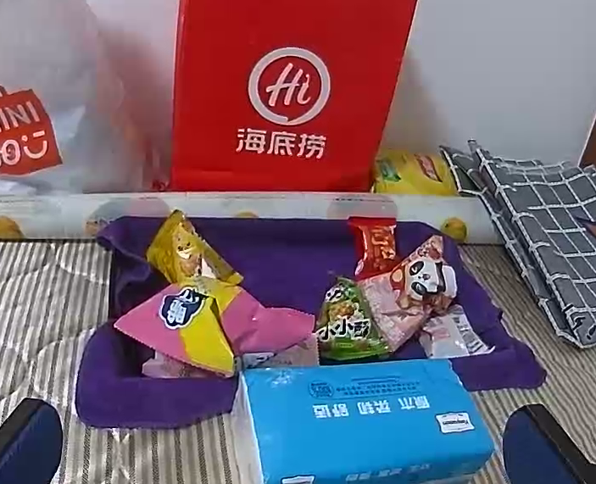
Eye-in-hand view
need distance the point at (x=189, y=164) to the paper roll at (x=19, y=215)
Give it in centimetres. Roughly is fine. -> approx. 19 centimetres
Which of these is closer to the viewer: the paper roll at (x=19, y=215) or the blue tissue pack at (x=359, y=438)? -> the blue tissue pack
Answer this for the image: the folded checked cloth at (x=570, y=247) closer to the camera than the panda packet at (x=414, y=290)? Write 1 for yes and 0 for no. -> 0
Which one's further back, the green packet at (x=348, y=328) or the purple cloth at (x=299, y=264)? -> the purple cloth
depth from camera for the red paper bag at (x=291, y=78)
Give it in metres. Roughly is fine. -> approx. 0.51 metres
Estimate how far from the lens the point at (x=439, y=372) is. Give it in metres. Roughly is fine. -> approx. 0.35 metres
